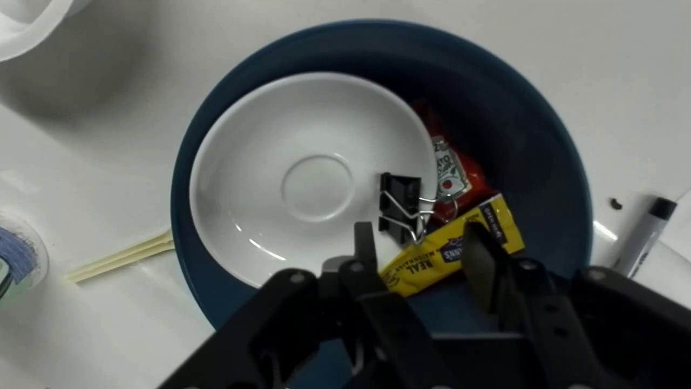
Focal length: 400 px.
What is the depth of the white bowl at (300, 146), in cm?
18.5
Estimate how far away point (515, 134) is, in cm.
16.1
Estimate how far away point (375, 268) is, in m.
0.128
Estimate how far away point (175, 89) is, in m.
0.227
